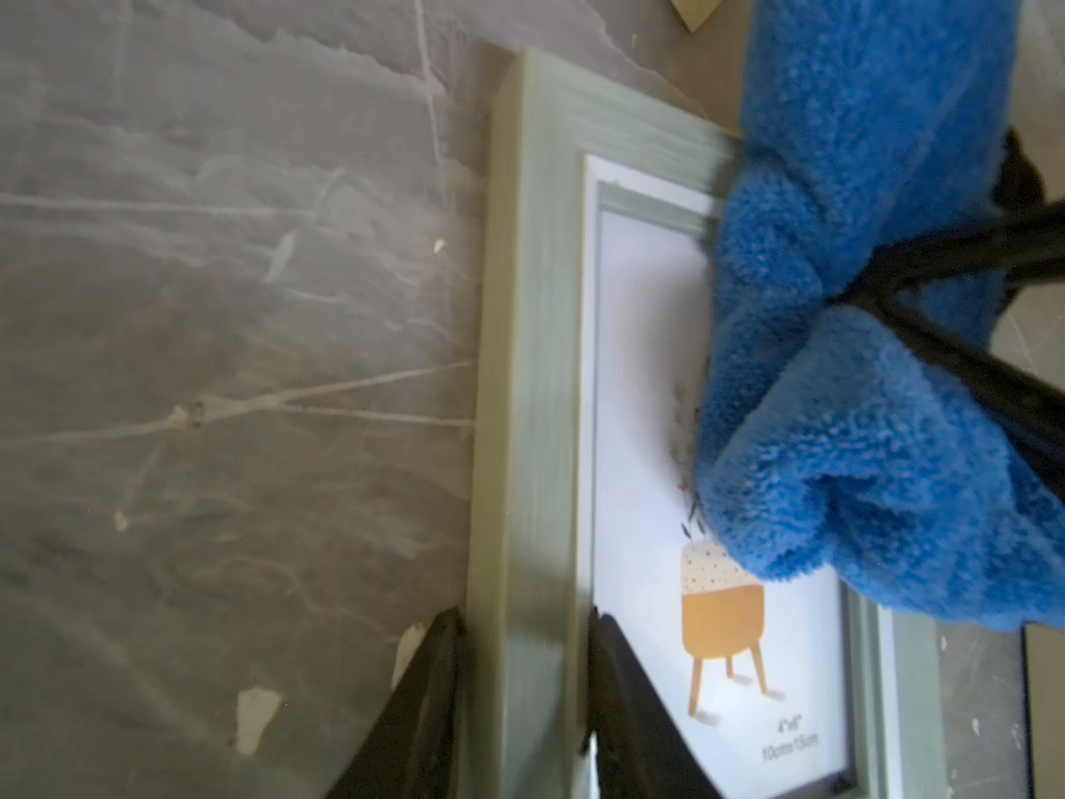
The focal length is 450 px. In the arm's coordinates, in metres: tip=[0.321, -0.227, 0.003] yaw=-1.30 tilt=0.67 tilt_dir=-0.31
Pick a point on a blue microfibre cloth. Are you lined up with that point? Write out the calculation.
Blue microfibre cloth: pixel (858, 470)
Where the gripper would land, going straight down: (511, 641)
Error right in the picture ≈ 0.055 m
Error up in the picture ≈ 0.034 m
Picture right, in the arm's axes = (cos(yaw), sin(yaw)) = (cos(-1.30), sin(-1.30)) = (0.267, -0.964)
Picture up, in the arm's axes = (-sin(yaw), cos(yaw)) = (0.964, 0.267)
Move = error right × picture right + error up × picture up = 0.055 × (0.267, -0.964) + 0.034 × (0.964, 0.267) = (0.047, -0.044) m
Target = tip + move = (0.321, -0.227) + (0.047, -0.044) = (0.368, -0.271) m
Distance to move = √(0.047² + (-0.044)²) = 0.064 m
Lined up (within 0.02 m)? 0.064 ≥ 0.02, so no
